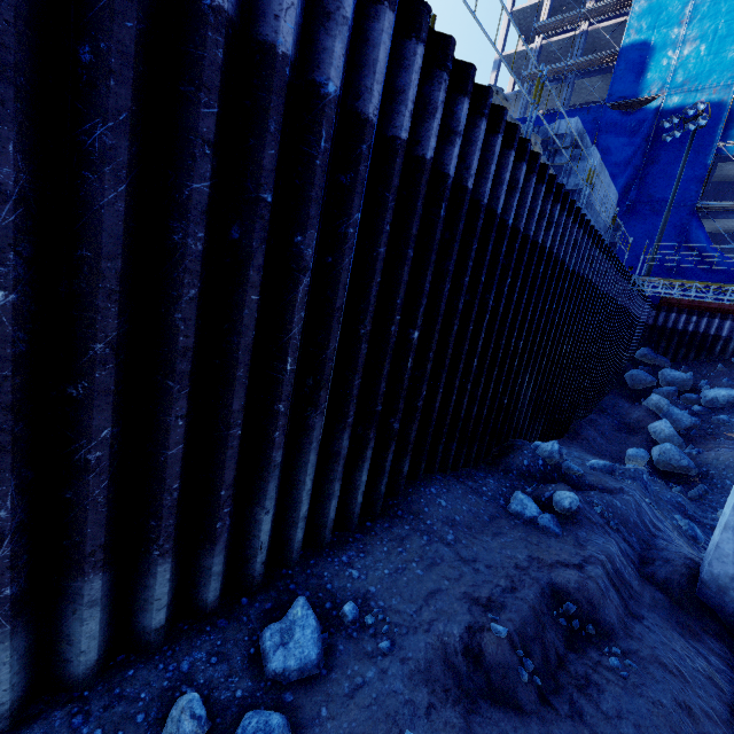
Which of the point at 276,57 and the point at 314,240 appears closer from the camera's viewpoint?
the point at 276,57

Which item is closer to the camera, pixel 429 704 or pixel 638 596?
pixel 429 704

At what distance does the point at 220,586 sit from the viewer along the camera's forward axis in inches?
145

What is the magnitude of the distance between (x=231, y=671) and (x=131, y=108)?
4398mm

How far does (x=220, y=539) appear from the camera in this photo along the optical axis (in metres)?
3.49

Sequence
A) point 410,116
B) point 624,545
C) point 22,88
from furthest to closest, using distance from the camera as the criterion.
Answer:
point 624,545
point 410,116
point 22,88

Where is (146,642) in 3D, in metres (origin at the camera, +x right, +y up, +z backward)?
(-1.95, -2.43, -3.24)

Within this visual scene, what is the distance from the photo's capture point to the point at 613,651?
14.9ft

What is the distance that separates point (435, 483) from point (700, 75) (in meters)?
38.0

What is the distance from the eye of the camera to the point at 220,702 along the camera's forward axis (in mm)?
3029

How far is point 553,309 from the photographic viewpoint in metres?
8.90

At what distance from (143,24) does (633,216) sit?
36.3 meters

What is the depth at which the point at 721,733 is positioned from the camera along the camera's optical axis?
13.7 feet

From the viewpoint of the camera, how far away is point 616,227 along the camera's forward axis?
13.6 m

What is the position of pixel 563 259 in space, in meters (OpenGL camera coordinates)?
(4.63, 2.52, -8.63)

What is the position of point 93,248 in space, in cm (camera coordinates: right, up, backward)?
(-168, 73, -225)

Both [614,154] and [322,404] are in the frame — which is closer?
[322,404]

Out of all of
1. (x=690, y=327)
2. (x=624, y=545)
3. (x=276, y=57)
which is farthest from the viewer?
(x=690, y=327)

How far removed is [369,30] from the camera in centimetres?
329

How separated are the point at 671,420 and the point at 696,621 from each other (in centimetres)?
1412

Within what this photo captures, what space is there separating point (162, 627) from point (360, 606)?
1.96m

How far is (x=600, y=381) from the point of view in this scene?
53.8 ft

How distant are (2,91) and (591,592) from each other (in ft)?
23.8
